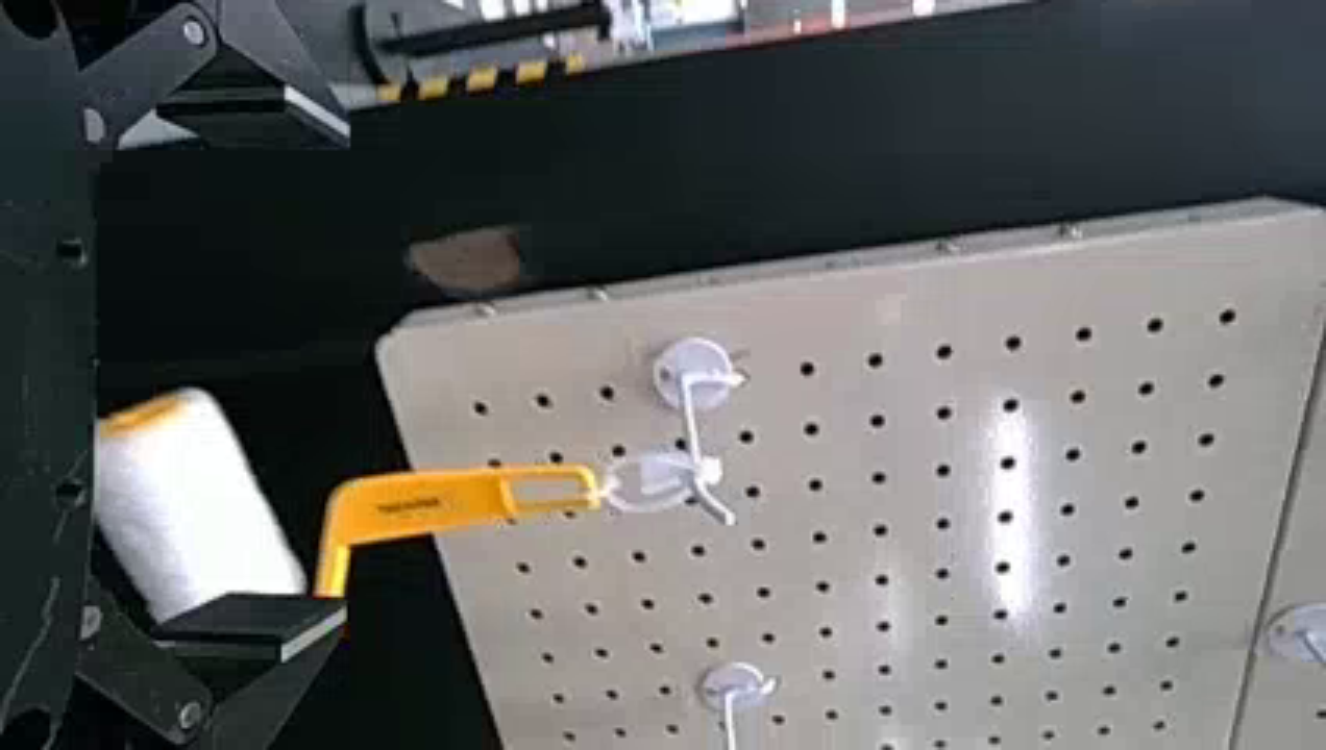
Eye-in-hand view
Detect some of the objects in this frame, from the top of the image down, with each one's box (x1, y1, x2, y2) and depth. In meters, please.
- beige pegboard: [378, 200, 1326, 750], 0.309 m
- white hook: [654, 338, 744, 525], 0.286 m
- white hook: [701, 662, 779, 750], 0.353 m

